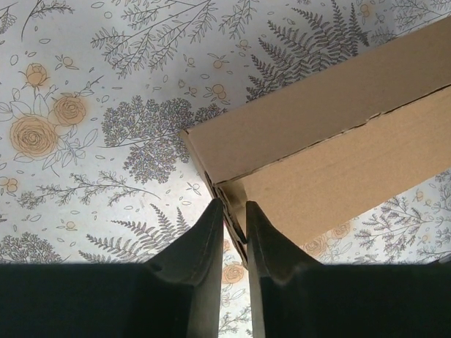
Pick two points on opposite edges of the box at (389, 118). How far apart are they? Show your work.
Real size ≈ 8.2 cm
Endpoints: (362, 55), (417, 183)
Size in the image = sqrt((417 - 362)^2 + (183 - 55)^2) = 139 px
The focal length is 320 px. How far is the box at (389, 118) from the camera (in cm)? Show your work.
Depth = focal length * real size / size in the image = 320 * 8.2 / 139 = 18.9 cm
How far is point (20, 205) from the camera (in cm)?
30.1
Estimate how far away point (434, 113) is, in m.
0.171
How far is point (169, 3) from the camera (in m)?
0.291
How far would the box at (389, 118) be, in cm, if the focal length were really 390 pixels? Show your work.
Depth = focal length * real size / size in the image = 390 * 8.2 / 139 = 23.0 cm
